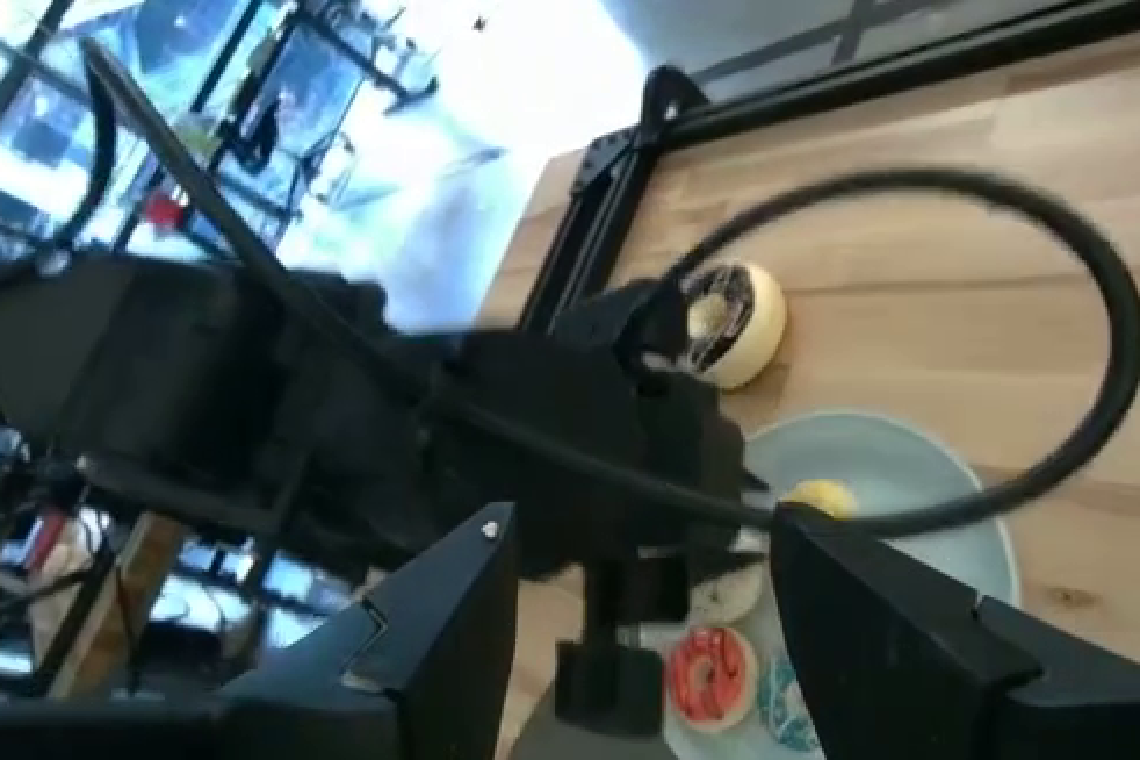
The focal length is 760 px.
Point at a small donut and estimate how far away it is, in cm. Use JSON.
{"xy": [713, 672], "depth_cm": 35.7}
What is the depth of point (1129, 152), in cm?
34.0
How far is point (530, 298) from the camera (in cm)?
64.1
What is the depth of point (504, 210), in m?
2.783
